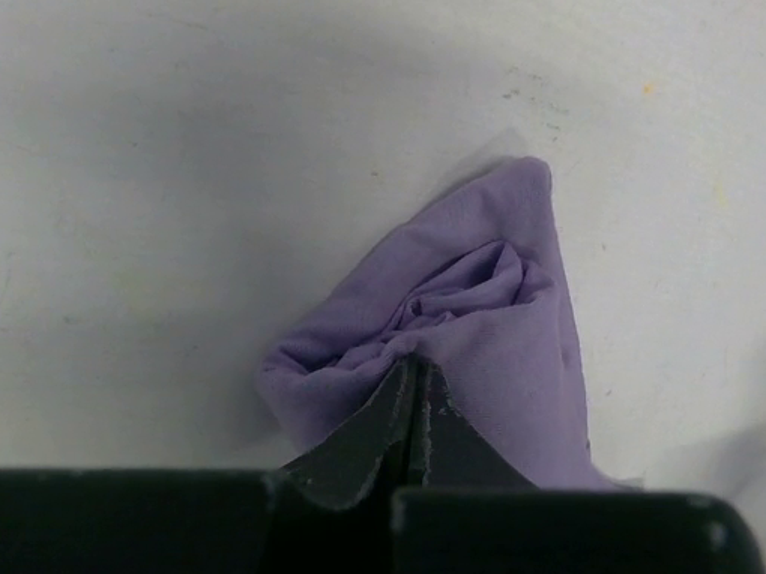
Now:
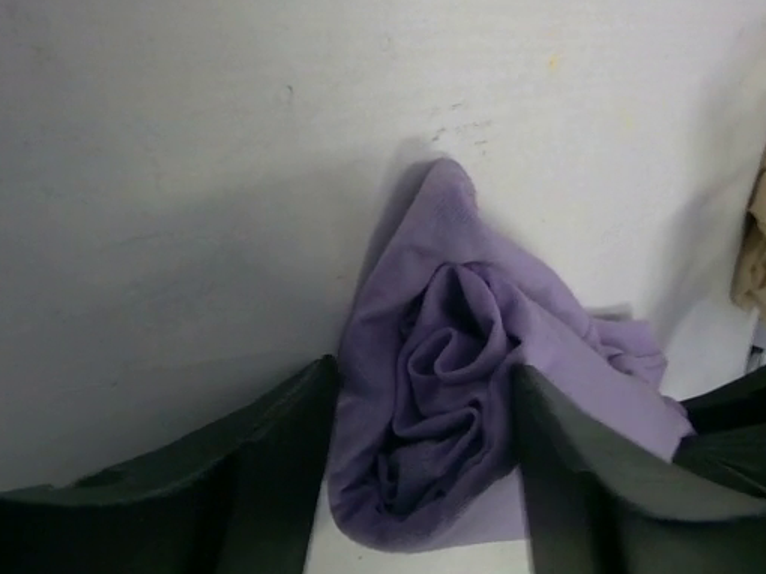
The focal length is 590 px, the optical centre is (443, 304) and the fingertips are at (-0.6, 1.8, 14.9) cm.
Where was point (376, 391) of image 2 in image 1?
[369, 295]
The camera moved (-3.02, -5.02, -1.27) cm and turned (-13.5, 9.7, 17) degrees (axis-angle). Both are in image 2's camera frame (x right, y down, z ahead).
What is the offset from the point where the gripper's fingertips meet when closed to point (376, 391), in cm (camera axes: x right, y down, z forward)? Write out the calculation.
Match in image 1: (369, 295)
Lens distortion: small
With the camera's turn undone = (369, 295) rotated by (13.5, -9.7, -17) degrees = (241, 191)
Shift in y = 191 - 391 = -200 px
Pixels from centre = 191 - 304 = -113 px
Depth = (focal length * move down - pixels from centre * move ahead) / shift = (590 * (-5.02) - (-113) * (-1.27)) / (-200) = (-2961.8 - 143.51) / (-200) = -3105.31 / (-200) = 15.5 cm
Right of the camera = (x - centre x) * depth / focal length = (376 - 443) * 15.5 / 590 = -1.8 cm
Down from the camera = (y - centre y) * depth / focal length = (391 - 304) * 15.5 / 590 = 2.3 cm
Offset = (right, down, depth) - fingertips = (-1.8, 2.3, 15.5) - (-0.6, 1.8, 14.9) = (-1.2, 0.5, 0.6) cm
If I closed now, would that point be between the fingertips? yes
